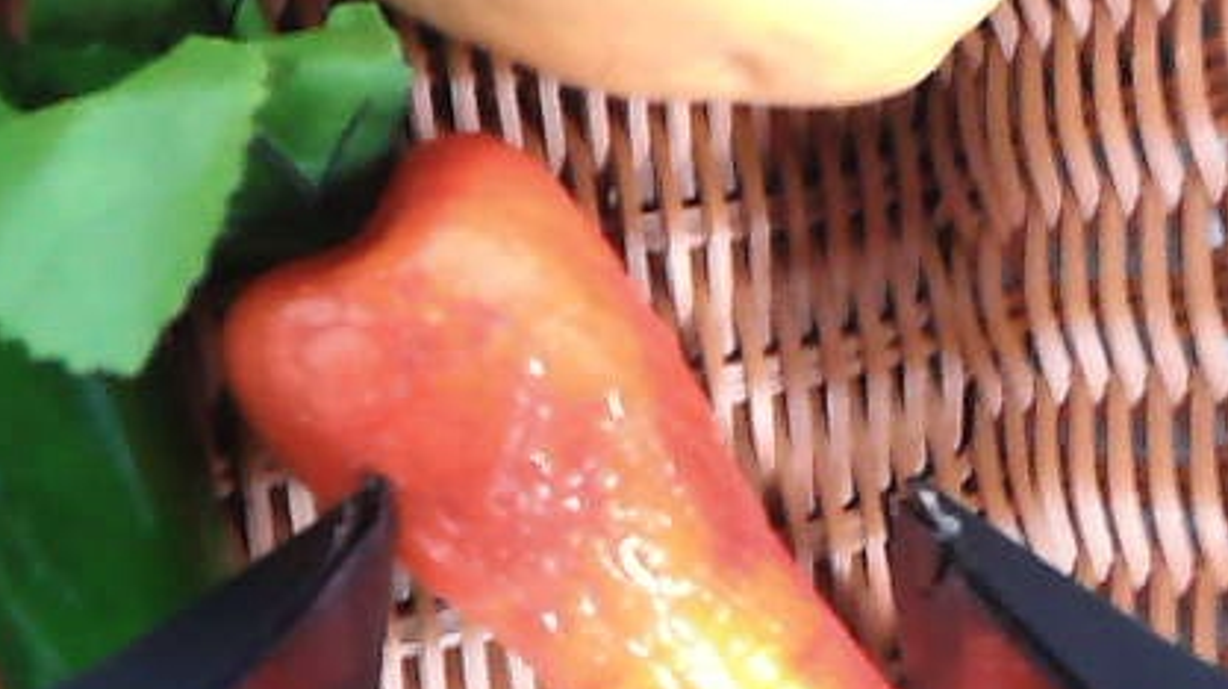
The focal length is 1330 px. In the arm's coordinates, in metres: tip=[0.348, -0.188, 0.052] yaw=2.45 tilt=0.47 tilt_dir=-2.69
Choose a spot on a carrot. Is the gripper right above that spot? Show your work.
Carrot: at (599, 525)
Going straight down, the gripper lands at: (588, 492)
Error right in the picture: about -0.006 m
Error up in the picture: about 0.001 m
Picture right, in the arm's axes = (cos(yaw), sin(yaw)) = (cos(2.45), sin(2.45)) = (-0.770, 0.638)
Picture up, in the arm's axes = (-sin(yaw), cos(yaw)) = (-0.638, -0.770)
Move = error right * picture right + error up * picture up = -0.006 * (-0.770, 0.638) + 0.001 * (-0.638, -0.770) = (0.004, -0.005) m
Target = tip + move = (0.348, -0.188) + (0.004, -0.005) = (0.352, -0.193) m
Distance to move = sqrt(0.004^2 + (-0.005)^2) = 0.006 m
Lined up (within 0.02 m)? 0.006 < 0.02, so yes
